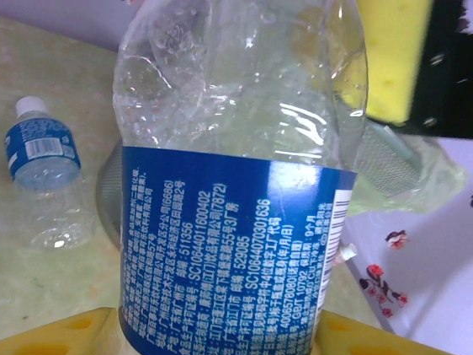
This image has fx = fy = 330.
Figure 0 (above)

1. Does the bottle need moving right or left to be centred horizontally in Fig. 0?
right
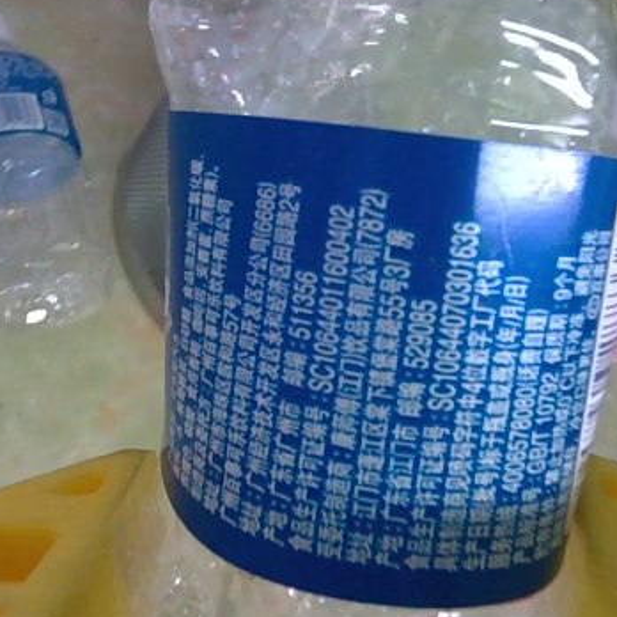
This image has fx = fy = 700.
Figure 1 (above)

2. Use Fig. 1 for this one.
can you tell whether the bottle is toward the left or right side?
left
